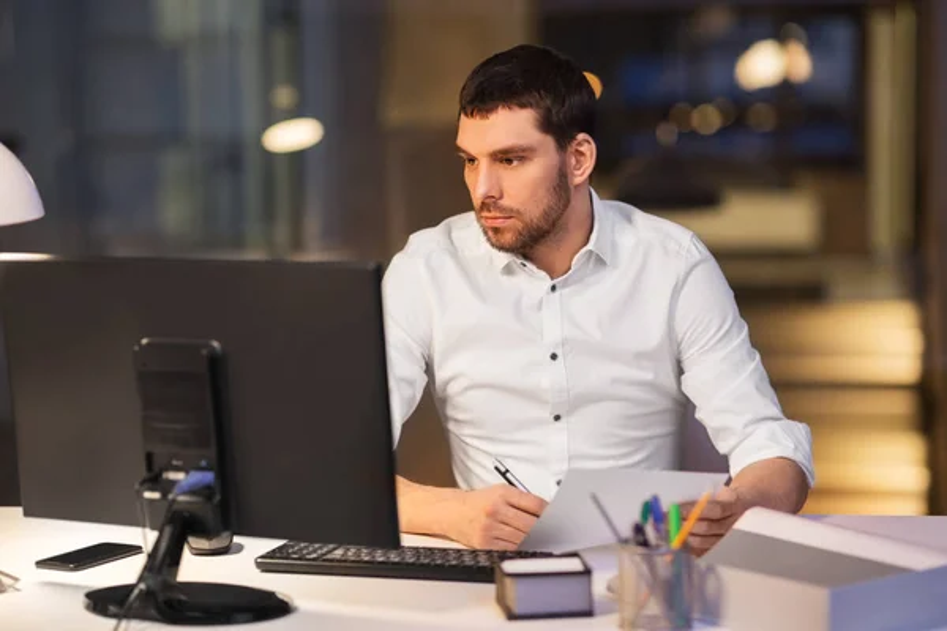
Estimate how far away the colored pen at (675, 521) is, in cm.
386.1
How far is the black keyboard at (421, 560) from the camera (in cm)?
410.4
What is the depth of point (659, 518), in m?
3.88
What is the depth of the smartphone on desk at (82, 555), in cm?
418.5
